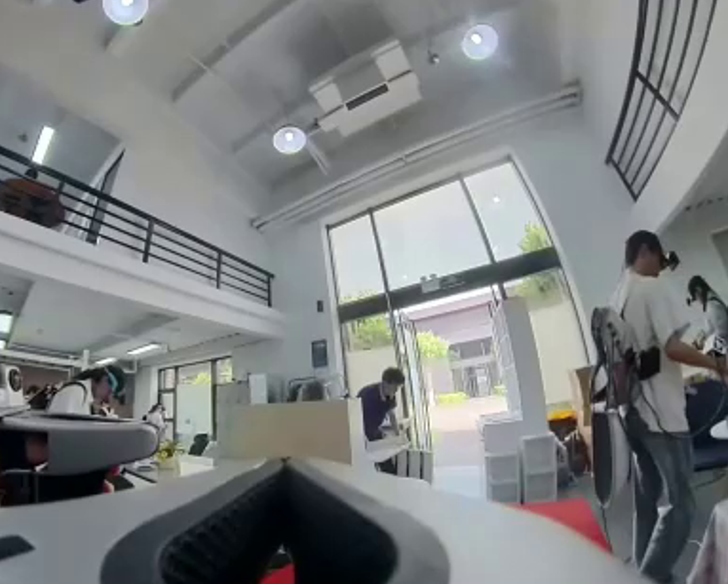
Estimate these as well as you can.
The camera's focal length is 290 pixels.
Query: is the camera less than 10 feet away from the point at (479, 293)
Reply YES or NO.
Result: NO
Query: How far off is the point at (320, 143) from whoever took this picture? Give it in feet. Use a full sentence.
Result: The distance between the camera and the point at (320, 143) comes out to 14.3 feet.
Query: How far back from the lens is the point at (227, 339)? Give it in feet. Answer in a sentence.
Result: From the viewpoint of this photo, the point at (227, 339) is 15.2 feet away.
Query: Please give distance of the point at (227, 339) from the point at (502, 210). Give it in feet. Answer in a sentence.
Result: Going straight from the point at (227, 339) to the point at (502, 210) covers 15.9 feet.
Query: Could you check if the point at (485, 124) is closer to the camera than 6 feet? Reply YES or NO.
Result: NO
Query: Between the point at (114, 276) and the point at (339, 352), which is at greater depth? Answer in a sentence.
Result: Between the point at (114, 276) and the point at (339, 352), the object deeper in the scene is the point at (339, 352).
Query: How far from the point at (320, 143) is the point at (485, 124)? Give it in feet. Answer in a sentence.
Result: A straight line from the point at (485, 124) to the point at (320, 143) would be 8.1 feet long.
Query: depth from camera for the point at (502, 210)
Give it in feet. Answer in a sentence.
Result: The camera is separated from the point at (502, 210) by 13.1 feet.
